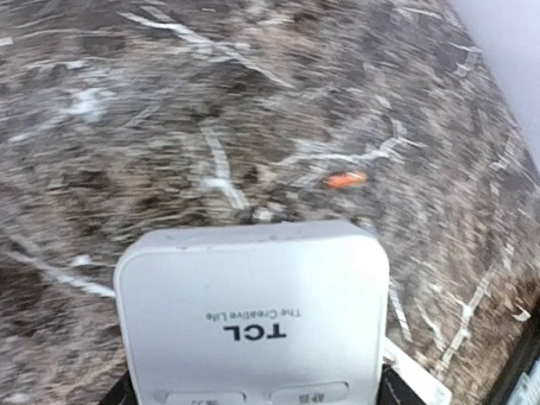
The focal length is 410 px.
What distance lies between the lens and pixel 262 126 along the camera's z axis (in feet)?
1.132

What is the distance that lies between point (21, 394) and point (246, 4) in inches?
15.24

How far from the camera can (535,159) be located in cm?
70.6

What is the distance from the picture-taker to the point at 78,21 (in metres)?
0.277

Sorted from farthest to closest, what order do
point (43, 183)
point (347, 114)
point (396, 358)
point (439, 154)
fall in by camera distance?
point (439, 154) → point (347, 114) → point (396, 358) → point (43, 183)

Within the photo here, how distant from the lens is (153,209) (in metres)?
0.276

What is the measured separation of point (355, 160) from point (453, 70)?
32.3cm

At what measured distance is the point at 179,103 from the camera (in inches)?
12.15

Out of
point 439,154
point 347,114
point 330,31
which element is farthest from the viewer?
point 439,154

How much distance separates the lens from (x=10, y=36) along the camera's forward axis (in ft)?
0.800

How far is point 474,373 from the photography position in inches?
16.54

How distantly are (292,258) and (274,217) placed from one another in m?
0.249

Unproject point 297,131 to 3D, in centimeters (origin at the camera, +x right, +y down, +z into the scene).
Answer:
(2.5, -6.4, 36.5)

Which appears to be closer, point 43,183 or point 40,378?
point 40,378

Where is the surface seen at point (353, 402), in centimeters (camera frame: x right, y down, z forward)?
(1.9, 4.6, 8.4)

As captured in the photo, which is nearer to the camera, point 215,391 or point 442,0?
point 215,391

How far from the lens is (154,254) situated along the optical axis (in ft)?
0.248

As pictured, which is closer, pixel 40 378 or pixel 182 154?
pixel 40 378

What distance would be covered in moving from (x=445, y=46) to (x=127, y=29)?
513mm

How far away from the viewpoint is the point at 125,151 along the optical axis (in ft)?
0.903

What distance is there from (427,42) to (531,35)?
29.1 centimetres

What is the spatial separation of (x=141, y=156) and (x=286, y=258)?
0.228 metres

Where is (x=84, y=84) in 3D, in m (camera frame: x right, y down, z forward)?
(-0.136, -0.085, 0.270)
